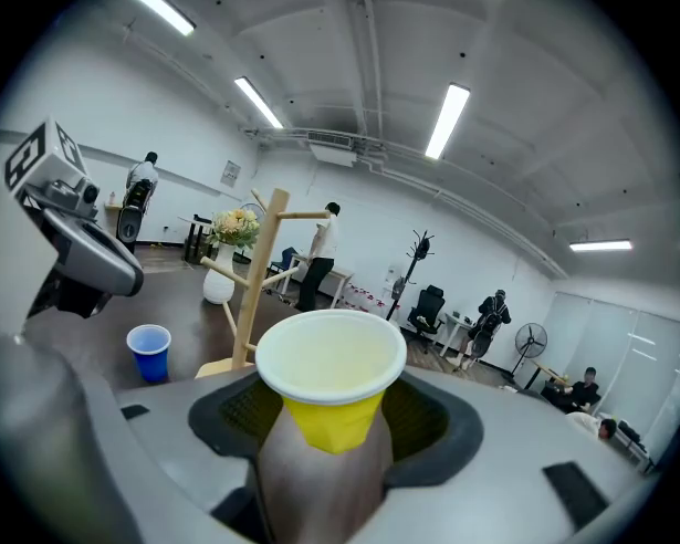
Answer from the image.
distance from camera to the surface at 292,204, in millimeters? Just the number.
3611

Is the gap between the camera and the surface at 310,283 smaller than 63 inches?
nope

